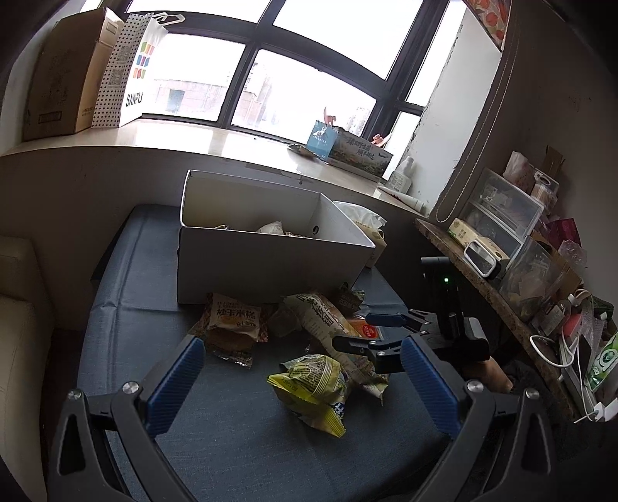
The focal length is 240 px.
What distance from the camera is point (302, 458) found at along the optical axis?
0.188 metres

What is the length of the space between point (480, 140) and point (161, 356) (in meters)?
1.084

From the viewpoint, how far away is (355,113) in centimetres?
102.2

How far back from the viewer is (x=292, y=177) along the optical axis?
547mm

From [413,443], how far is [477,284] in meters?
0.523

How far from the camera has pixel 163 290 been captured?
0.293 meters

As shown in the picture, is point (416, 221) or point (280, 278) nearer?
point (280, 278)

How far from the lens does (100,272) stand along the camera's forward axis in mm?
462

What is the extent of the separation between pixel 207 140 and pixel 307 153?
384 millimetres

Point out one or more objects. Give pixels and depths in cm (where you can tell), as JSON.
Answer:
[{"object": "biscuit bag", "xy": [324, 324], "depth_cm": 28.8}, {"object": "blue cloth", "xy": [135, 340], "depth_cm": 21.8}, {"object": "cluttered shelf", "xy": [502, 293], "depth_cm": 52.3}, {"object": "windowsill", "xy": [192, 139]}, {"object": "yellow-green bag", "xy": [313, 382], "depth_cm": 21.6}, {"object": "white box", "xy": [270, 263], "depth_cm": 30.4}]

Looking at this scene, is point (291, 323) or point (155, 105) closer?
point (291, 323)

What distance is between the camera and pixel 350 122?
105.2 cm

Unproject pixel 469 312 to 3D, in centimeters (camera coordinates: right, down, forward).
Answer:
(94.1, 25.7, 110.8)

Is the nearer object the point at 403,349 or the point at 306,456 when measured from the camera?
the point at 403,349

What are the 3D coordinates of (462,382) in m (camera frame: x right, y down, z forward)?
(0.059, 0.043, 0.067)

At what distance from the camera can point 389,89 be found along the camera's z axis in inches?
36.30

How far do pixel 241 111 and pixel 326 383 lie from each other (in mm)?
1067

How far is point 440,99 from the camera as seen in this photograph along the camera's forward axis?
704mm
